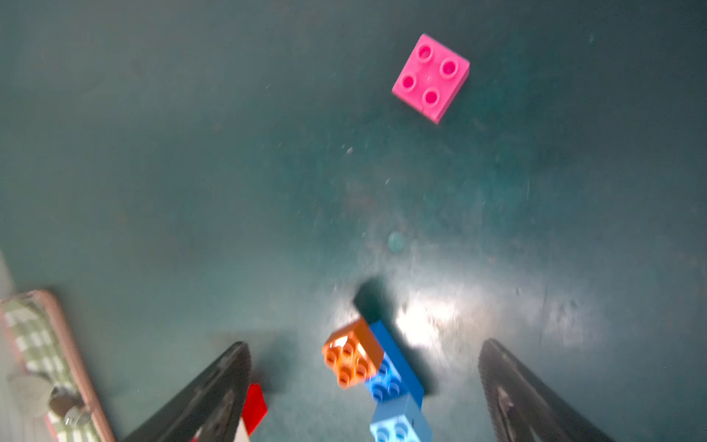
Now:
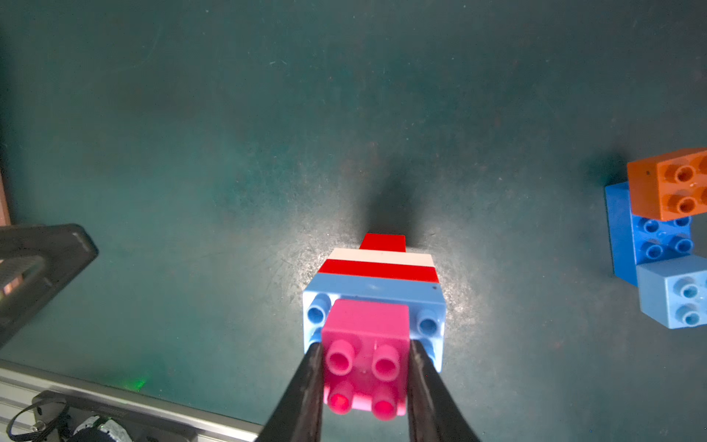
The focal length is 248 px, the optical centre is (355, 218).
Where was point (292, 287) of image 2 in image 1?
hidden
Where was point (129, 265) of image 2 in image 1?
[142, 409]
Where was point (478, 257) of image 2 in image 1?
[300, 390]
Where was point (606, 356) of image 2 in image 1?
out of view
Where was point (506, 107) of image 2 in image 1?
[271, 288]
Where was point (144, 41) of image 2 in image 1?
[111, 287]
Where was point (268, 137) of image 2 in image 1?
[172, 327]
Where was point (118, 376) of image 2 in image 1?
out of view
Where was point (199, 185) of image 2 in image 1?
[154, 359]
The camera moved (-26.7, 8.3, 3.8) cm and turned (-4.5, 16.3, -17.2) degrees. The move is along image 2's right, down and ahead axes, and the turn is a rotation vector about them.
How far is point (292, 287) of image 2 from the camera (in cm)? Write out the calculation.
Same point in image 1: hidden, so can't triangulate
Depth by eye ≈ 22.4 cm
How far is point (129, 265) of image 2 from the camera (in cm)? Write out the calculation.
Same point in image 1: (142, 409)
Lens distortion: small, but non-square pixels can throw off triangulation
Depth by eye ≈ 24.5 cm
